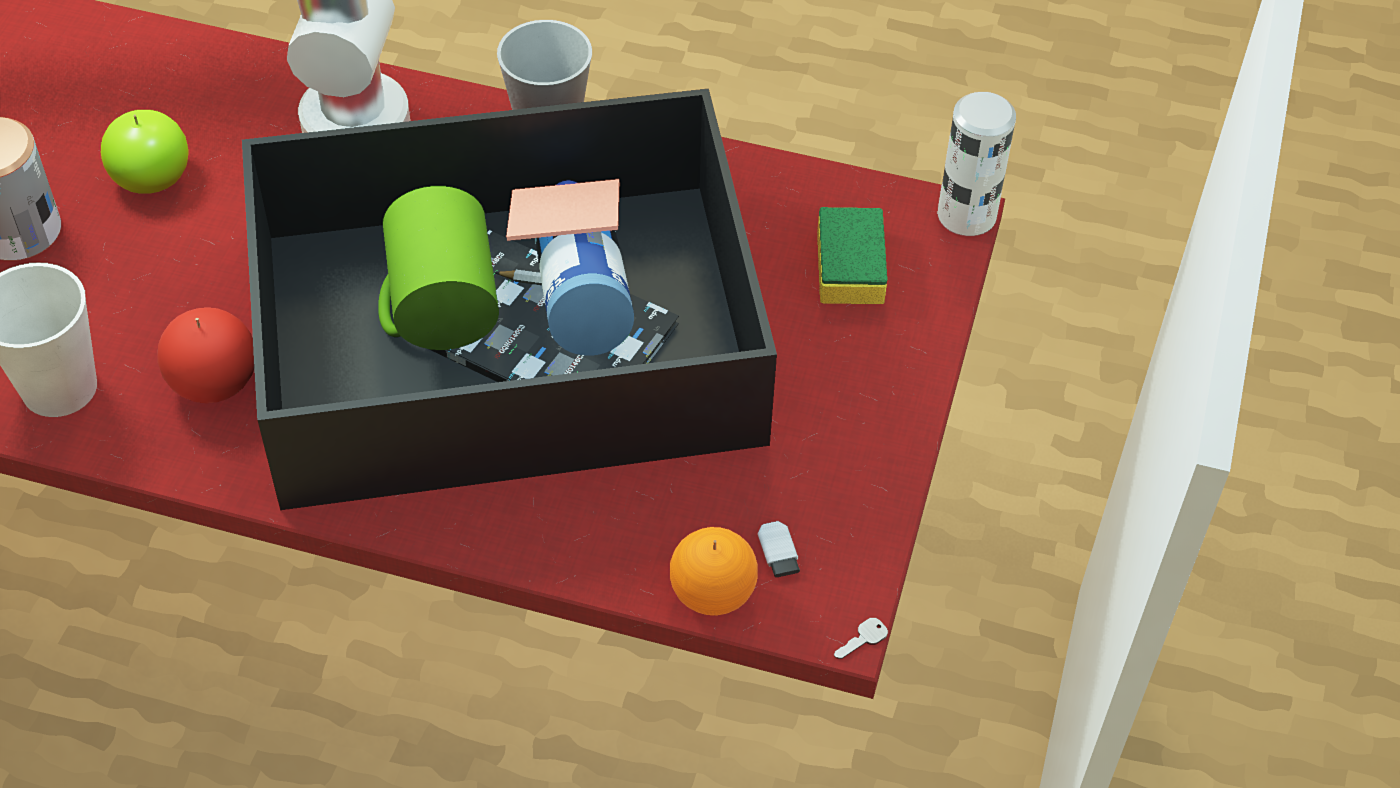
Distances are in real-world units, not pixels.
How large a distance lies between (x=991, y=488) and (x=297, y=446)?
41.78 inches

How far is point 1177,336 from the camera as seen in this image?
1.681 m

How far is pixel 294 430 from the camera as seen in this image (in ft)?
5.111

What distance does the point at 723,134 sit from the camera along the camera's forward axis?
2.757 meters

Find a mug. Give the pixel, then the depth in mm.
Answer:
[438,270], 1655 mm

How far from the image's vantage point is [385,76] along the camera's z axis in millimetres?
1892

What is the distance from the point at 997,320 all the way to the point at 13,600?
4.002ft

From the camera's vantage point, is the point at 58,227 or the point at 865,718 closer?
the point at 58,227

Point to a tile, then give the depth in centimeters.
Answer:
[564, 210], 170.1 centimeters

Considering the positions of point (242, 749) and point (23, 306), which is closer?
point (23, 306)

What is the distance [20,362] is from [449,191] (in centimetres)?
37.1

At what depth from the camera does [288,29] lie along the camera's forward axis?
2.868m

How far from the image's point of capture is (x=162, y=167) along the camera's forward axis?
5.913 ft

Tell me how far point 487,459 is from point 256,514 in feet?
0.624

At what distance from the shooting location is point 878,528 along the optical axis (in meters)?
1.635

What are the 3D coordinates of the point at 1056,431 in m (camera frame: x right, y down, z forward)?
(0.430, 0.045, 2.460)

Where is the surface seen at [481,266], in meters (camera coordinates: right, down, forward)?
(-0.180, -0.105, 1.679)

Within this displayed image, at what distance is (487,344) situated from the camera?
1726 mm

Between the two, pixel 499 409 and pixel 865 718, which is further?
pixel 865 718
